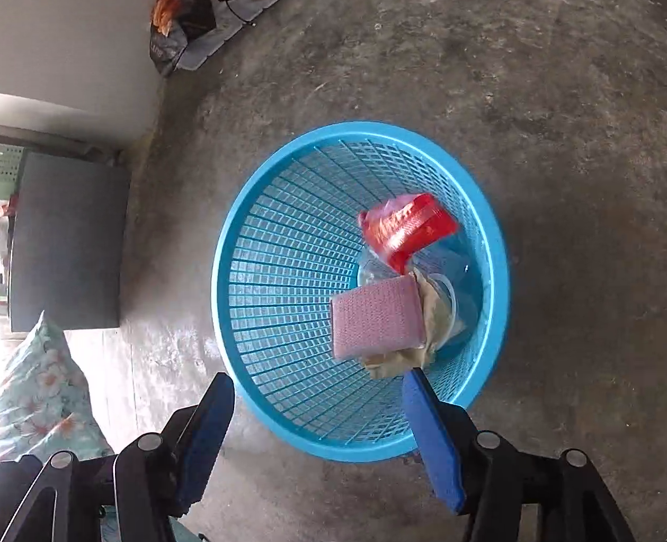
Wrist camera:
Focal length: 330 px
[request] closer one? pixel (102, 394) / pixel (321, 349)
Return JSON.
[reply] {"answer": "pixel (321, 349)"}
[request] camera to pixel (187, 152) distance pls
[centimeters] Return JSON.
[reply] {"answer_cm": 74.7}
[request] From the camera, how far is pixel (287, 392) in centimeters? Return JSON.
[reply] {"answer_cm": 28.5}
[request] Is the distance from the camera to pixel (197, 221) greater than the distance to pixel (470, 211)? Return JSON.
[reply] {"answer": true}
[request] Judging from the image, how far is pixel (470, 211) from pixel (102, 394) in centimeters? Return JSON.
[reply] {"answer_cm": 149.2}
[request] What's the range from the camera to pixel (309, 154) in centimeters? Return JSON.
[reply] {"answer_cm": 25.6}
